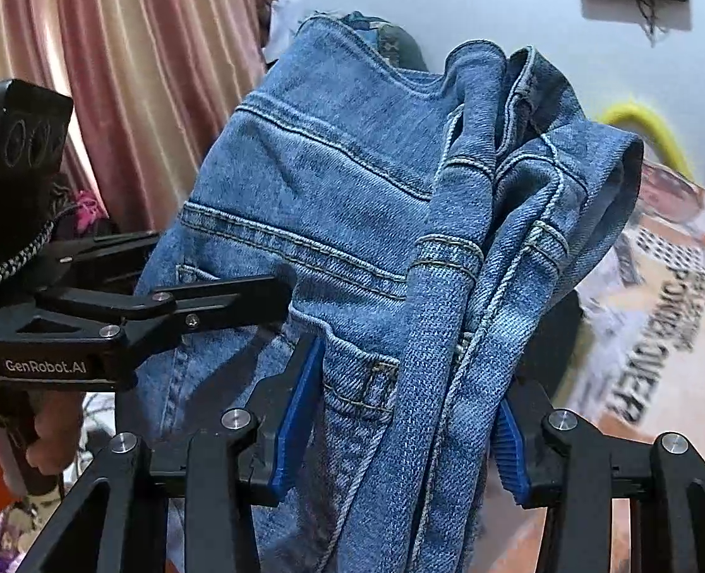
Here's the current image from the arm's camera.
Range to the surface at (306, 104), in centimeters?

It's 16.4 cm away.

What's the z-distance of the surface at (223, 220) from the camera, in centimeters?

The camera is 15.7 cm from the surface at (223, 220).

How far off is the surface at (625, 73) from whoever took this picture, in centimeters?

It's roughly 96.6 cm from the lens.

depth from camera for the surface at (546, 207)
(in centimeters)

10.7 cm, roughly.

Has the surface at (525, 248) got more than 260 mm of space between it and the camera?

No

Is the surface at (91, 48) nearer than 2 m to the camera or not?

Yes

